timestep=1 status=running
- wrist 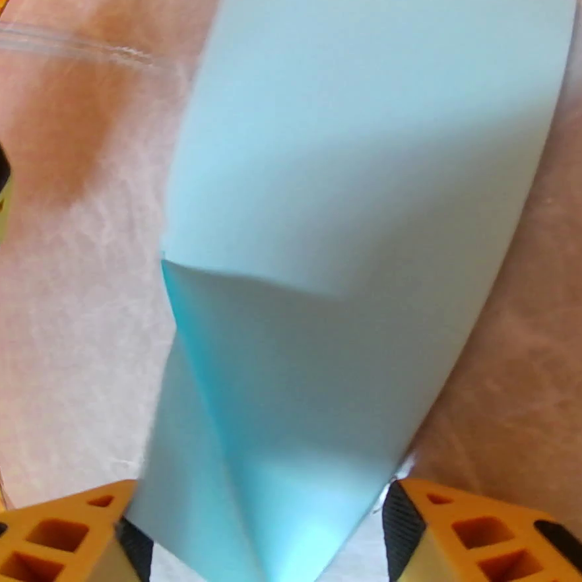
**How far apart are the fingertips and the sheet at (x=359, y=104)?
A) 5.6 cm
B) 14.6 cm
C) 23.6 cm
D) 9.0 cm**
D

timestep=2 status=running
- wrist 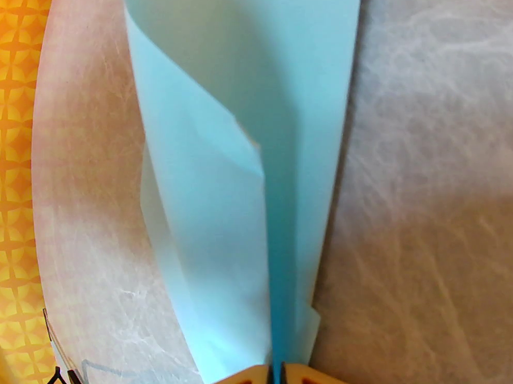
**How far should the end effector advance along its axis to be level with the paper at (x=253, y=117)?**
2.5 cm

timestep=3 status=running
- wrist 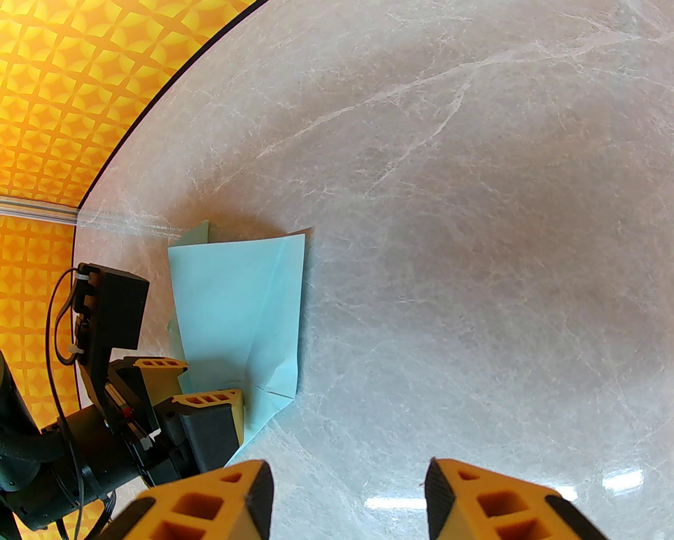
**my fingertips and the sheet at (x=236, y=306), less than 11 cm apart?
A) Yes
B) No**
B

